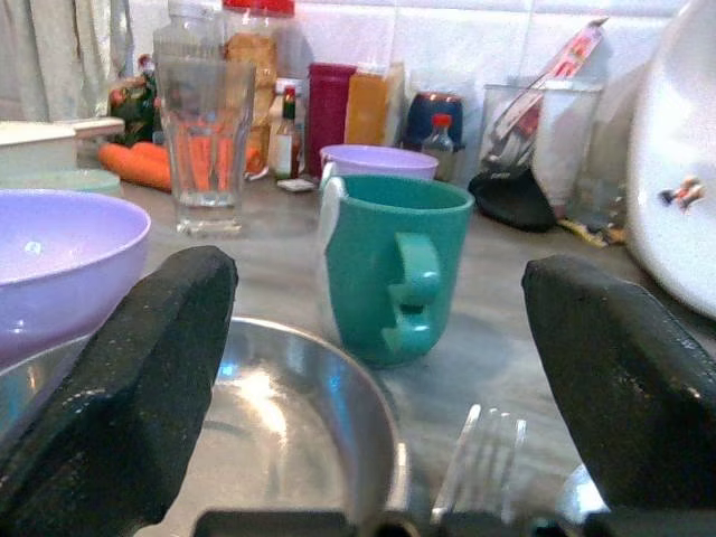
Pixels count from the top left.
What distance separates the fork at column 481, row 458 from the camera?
around 189 millimetres

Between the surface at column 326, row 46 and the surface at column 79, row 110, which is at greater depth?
the surface at column 79, row 110

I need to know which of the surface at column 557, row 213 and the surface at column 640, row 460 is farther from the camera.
the surface at column 557, row 213

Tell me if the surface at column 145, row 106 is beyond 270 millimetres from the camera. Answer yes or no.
yes

